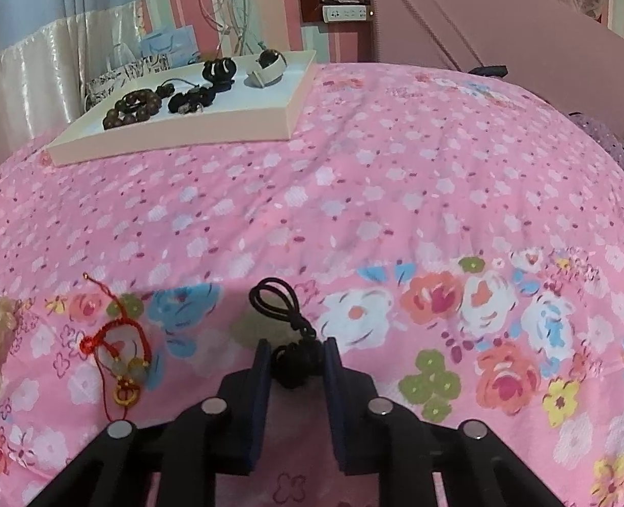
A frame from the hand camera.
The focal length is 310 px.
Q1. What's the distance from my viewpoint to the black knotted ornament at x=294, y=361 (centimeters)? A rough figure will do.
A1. That's 11 centimeters.

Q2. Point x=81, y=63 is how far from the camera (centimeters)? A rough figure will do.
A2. Roughly 52 centimeters.

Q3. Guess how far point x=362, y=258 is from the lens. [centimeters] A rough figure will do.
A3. Point x=362, y=258 sits about 17 centimeters away.

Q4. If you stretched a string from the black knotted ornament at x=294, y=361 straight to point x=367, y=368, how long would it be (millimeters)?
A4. They're about 33 millimeters apart.

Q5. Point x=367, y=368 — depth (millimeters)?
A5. It's 124 millimeters away.

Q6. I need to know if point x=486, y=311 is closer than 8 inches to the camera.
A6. Yes.

